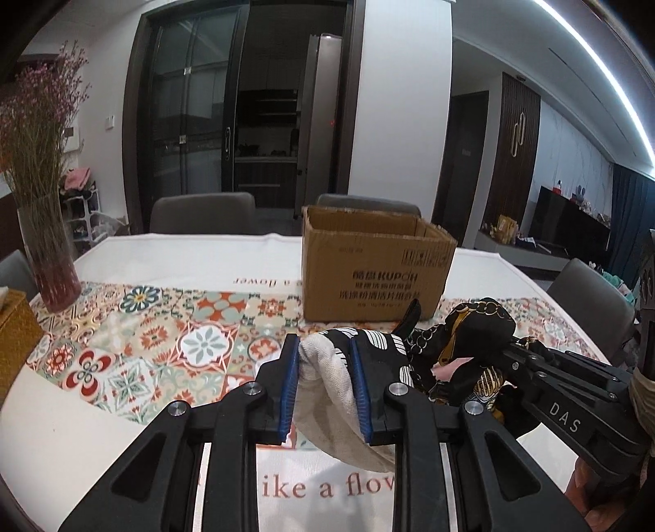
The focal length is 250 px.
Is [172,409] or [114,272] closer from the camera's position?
[172,409]

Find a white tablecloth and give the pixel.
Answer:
[102, 430]

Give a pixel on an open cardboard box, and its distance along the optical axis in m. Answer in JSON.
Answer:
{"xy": [377, 266], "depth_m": 0.354}

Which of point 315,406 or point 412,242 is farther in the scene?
point 412,242

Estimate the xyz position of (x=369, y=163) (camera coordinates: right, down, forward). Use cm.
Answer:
(26.5, -68.1, 136.5)

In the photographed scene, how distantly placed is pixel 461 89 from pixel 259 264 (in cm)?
367.9

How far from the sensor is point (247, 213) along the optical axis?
2.374 feet

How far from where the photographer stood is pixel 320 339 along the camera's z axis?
4.66 inches

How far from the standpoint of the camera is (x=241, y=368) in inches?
12.00

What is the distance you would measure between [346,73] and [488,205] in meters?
2.080

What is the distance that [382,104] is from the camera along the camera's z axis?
1178 millimetres

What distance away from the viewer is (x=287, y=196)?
3.314 meters

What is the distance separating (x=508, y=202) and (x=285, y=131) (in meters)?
3.039

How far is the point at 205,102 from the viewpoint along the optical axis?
117.6 cm

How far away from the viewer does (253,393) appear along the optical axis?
0.073m

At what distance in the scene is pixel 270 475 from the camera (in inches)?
7.38

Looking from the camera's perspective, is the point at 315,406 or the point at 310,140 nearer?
the point at 315,406

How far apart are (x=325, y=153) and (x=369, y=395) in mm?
1665

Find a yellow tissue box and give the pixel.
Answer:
(16, 340)

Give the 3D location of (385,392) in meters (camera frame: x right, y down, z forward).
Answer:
(0.020, 0.037, 0.074)
